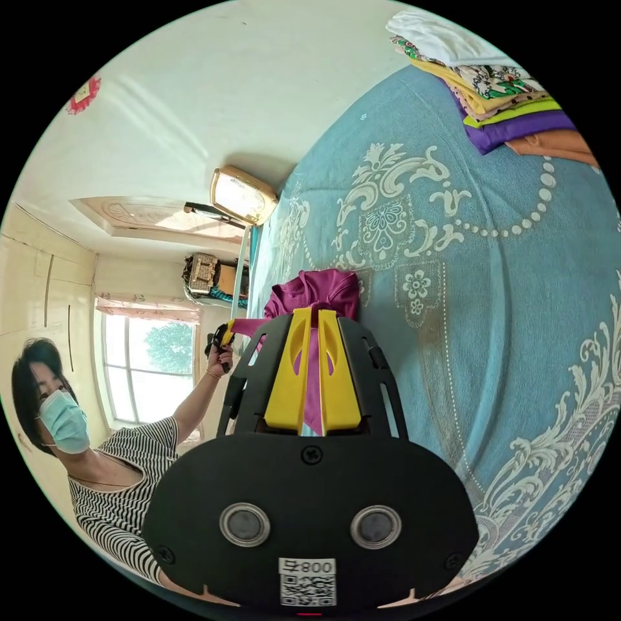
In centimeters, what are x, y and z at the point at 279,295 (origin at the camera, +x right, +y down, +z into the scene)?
(-10.7, -6.6, 63.5)

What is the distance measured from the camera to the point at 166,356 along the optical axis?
2865 millimetres

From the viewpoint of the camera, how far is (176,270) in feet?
8.84

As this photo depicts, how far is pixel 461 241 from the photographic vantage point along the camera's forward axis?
6.46 inches

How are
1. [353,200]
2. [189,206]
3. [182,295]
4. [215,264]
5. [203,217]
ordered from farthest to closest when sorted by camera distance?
[182,295] > [215,264] > [203,217] > [189,206] > [353,200]

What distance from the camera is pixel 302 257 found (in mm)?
550

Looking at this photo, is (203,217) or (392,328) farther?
(203,217)

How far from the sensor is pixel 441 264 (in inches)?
7.46

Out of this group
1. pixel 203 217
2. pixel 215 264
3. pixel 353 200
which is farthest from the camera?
pixel 215 264

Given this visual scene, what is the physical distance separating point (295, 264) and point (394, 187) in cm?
39.5

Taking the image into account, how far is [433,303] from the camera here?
7.79 inches

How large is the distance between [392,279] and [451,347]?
5.19 inches

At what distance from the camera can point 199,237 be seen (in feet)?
6.35

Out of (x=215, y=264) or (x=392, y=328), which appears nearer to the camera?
(x=392, y=328)

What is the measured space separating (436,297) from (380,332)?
10.2 cm

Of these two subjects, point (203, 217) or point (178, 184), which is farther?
point (203, 217)

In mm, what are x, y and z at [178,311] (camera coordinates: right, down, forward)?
(-2344, -57, 2771)

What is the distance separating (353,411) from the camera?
2.47 inches

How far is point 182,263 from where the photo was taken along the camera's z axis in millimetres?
2733

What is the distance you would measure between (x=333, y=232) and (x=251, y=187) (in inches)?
26.20

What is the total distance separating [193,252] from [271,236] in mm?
2025

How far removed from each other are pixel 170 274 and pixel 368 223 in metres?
3.54

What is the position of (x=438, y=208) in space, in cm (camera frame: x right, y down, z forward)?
(17.8, -14.7, 18.9)
